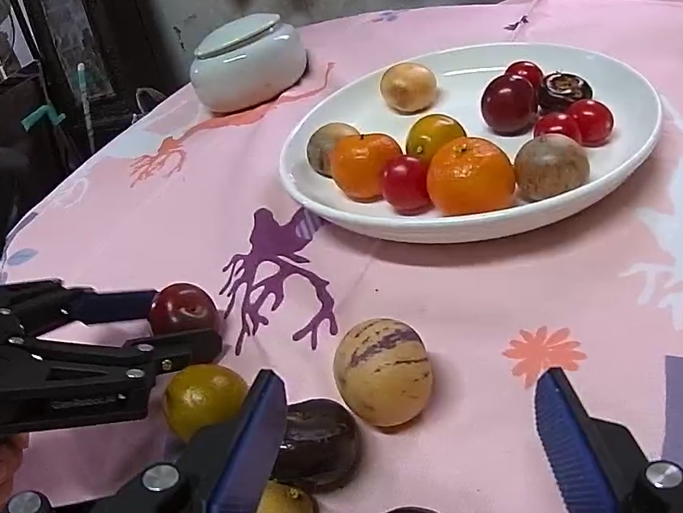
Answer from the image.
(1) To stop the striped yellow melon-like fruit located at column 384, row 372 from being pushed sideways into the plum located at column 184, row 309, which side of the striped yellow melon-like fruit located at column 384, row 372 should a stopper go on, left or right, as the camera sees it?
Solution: left
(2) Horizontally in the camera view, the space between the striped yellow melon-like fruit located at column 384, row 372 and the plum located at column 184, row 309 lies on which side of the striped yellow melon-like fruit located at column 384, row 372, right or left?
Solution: left
